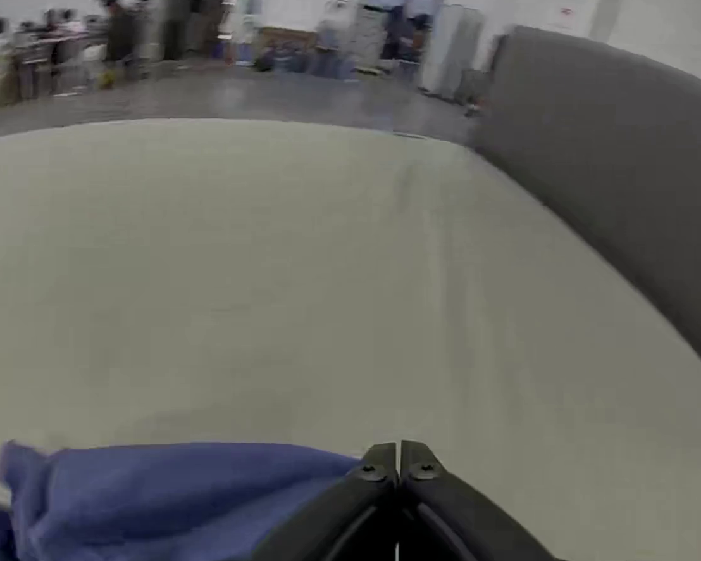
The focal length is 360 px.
Query: Compute the depth of the point at (589, 473) in camera coordinates.
Result: approx. 11.5 inches
Query: Compute the depth of the point at (522, 388) in camera coordinates.
Result: approx. 14.9 inches
Query: Compute the depth of the point at (524, 227) in camera coordinates.
Result: approx. 29.4 inches
